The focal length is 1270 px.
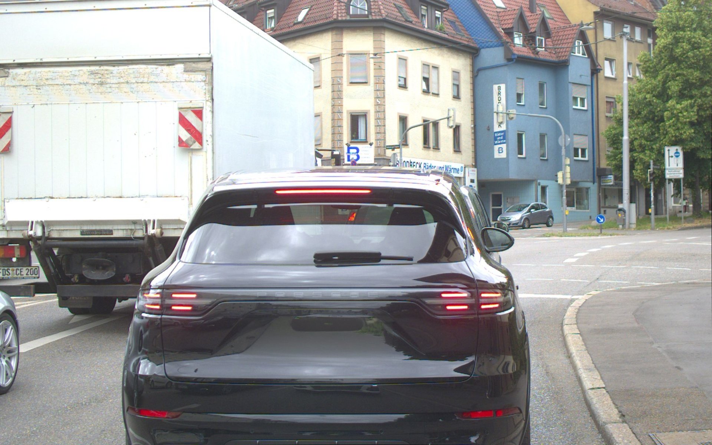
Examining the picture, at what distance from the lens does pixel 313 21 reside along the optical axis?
71.0m

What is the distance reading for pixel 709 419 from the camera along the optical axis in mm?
7925

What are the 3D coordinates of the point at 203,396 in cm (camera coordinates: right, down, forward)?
(-66, 78, 561)

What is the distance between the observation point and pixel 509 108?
256 feet

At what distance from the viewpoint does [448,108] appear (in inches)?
2936

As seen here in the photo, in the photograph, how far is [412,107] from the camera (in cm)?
7104

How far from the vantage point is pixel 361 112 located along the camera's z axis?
226ft

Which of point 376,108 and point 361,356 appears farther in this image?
point 376,108

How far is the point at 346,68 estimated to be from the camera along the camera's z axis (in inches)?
2716

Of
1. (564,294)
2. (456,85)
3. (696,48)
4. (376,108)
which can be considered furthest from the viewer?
(456,85)

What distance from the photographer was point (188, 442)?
558 cm

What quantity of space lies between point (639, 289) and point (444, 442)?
1405 cm

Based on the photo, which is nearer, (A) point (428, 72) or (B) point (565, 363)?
(B) point (565, 363)

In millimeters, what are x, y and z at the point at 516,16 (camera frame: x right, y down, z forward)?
(10095, -12427, 78905)

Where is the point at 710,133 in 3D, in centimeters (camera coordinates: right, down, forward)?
(1782, -417, 6340)

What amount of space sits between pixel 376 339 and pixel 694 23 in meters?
62.3

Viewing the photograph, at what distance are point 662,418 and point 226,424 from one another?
11.8 feet

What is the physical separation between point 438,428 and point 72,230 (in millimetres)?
8547

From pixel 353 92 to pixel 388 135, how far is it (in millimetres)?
2967

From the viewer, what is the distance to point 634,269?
25.0 metres

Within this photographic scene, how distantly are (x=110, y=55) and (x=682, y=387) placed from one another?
7.13 metres

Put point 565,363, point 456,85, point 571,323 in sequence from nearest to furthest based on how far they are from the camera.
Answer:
point 565,363, point 571,323, point 456,85

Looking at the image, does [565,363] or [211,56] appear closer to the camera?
[565,363]
